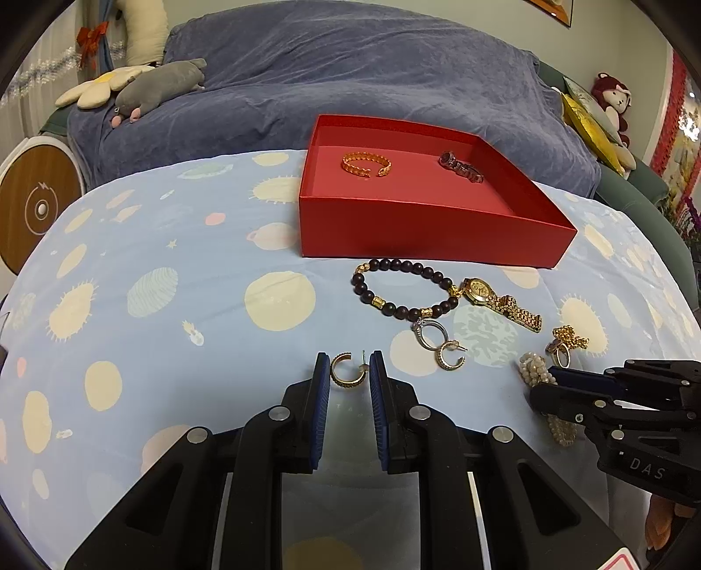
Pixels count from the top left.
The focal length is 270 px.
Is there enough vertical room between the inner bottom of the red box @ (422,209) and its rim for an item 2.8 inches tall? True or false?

False.

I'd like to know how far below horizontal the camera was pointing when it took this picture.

48 degrees.

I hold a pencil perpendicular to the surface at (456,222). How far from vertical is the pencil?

90 degrees.

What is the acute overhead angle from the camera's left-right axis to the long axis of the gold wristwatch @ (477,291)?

25 degrees.

